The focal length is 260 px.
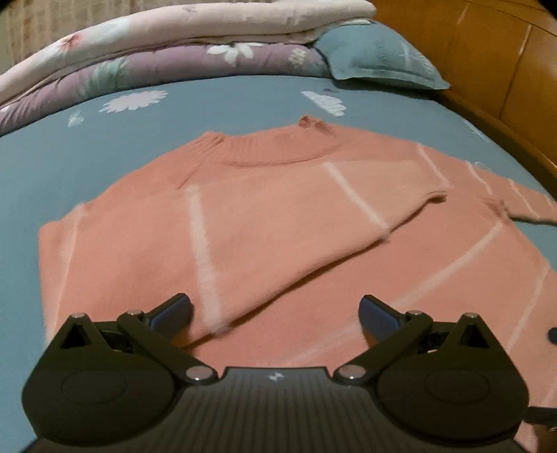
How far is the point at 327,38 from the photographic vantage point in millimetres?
572

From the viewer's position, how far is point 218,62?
53.3cm

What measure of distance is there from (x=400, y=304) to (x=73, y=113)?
681 millimetres

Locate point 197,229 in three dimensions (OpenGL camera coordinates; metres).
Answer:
(-0.055, 0.005, -0.176)

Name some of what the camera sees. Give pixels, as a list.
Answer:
- wooden headboard [488, 58]

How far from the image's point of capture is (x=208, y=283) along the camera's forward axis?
0.149 meters

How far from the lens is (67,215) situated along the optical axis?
0.180 meters

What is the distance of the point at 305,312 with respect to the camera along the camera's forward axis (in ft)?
0.490

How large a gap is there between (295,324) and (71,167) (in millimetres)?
329

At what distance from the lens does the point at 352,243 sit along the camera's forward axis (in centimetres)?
17.9

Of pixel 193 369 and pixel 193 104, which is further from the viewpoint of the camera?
pixel 193 104

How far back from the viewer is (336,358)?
13.0 cm

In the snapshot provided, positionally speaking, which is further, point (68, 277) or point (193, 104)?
point (193, 104)

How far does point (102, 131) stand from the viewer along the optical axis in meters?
0.319

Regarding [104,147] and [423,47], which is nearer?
[104,147]

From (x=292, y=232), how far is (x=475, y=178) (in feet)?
1.093

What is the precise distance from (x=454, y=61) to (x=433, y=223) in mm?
776

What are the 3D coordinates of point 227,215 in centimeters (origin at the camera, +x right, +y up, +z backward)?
(-3.6, 1.5, -18.7)
